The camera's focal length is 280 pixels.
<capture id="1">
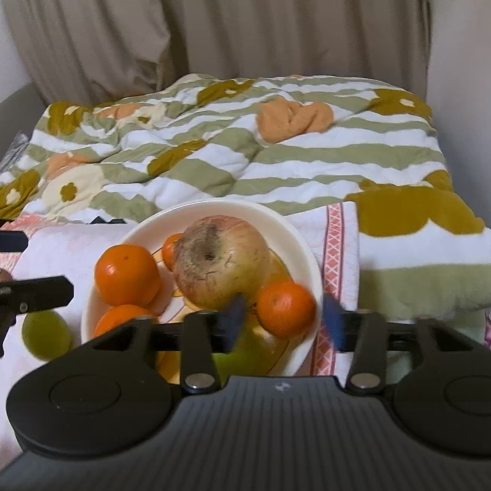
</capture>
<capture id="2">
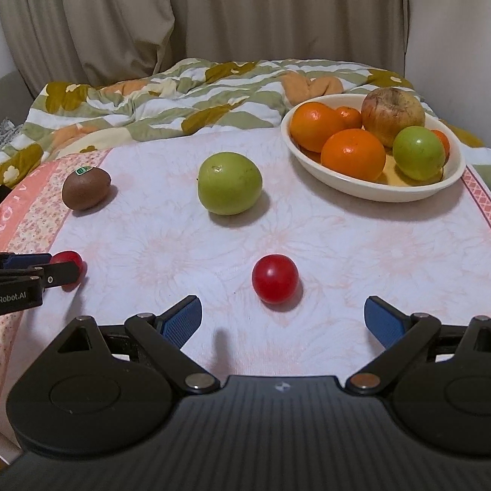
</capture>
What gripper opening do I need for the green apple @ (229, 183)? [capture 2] About 5.4 cm
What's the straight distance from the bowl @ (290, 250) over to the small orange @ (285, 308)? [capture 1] About 7.4 cm
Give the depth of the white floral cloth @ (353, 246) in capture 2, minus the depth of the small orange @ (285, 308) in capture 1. 6.1 cm
